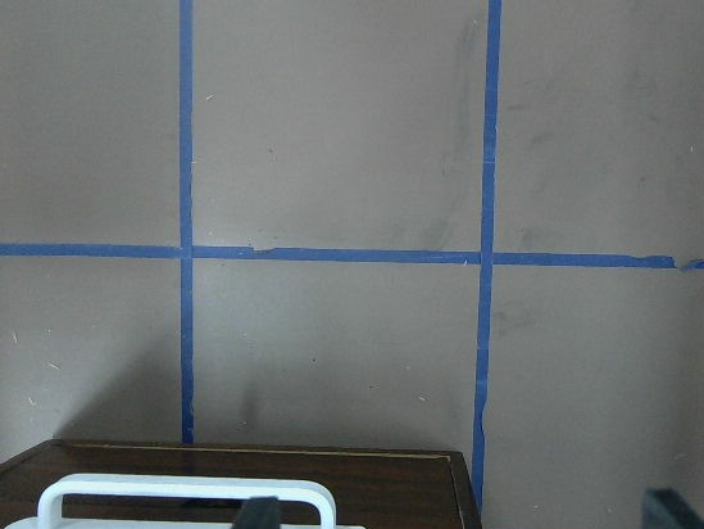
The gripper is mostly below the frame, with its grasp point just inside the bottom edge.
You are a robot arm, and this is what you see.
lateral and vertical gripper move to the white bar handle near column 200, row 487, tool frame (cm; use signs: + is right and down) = [-13, 7]
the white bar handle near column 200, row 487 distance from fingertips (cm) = 22
